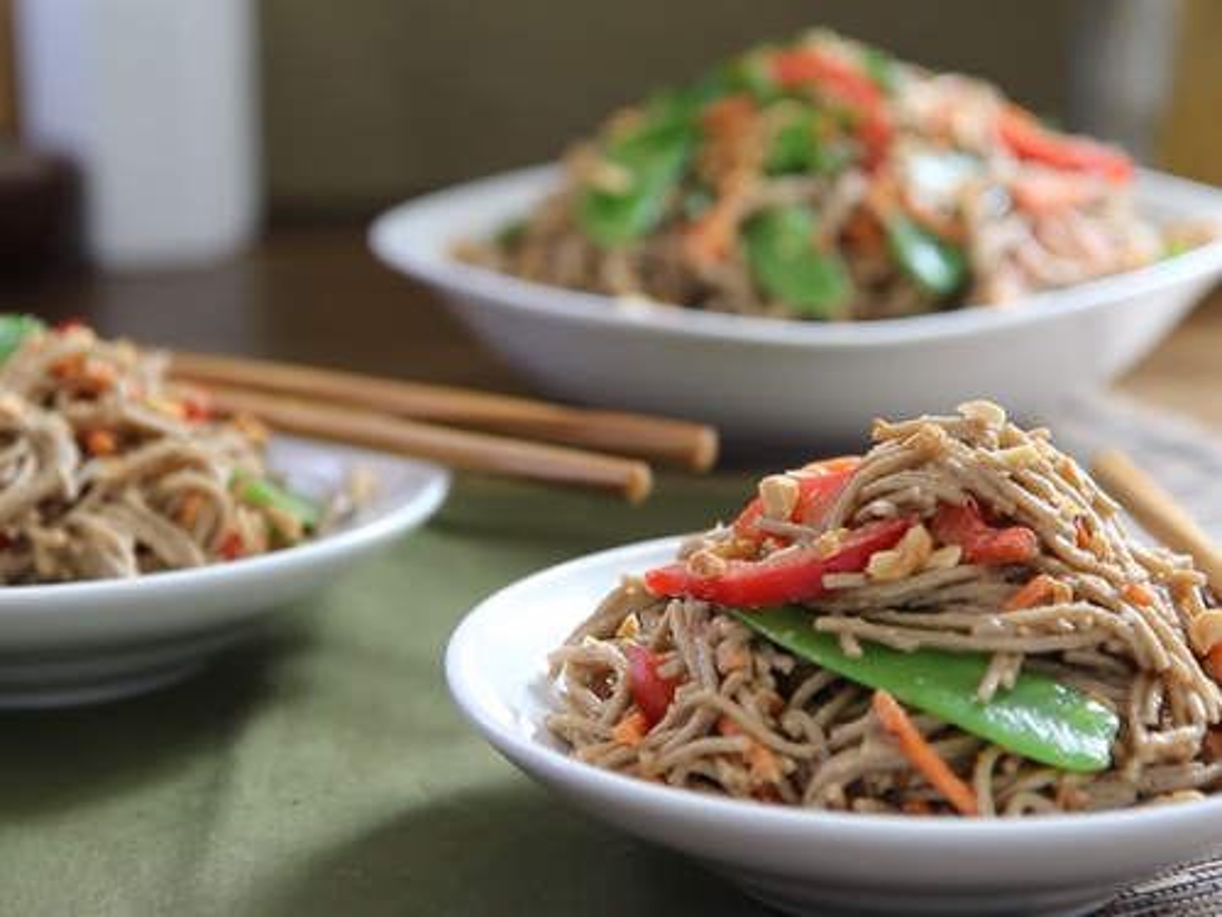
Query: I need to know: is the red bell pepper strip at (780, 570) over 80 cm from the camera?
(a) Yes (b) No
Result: b
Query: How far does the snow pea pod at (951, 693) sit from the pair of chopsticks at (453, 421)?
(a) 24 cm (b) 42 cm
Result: a
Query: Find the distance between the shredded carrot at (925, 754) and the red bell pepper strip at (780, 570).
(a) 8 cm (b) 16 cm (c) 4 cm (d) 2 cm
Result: c
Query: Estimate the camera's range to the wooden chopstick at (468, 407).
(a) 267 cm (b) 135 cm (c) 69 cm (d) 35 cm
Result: c
